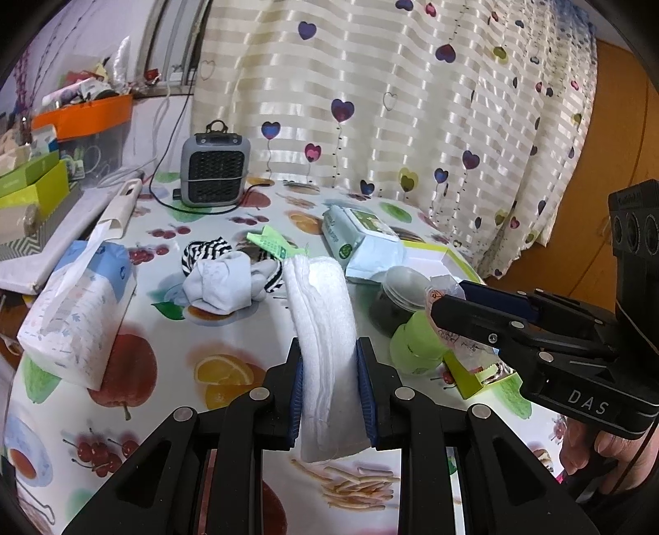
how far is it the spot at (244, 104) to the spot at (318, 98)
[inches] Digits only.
7.1
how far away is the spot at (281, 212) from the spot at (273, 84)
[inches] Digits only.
12.8
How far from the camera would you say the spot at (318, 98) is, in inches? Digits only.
20.0
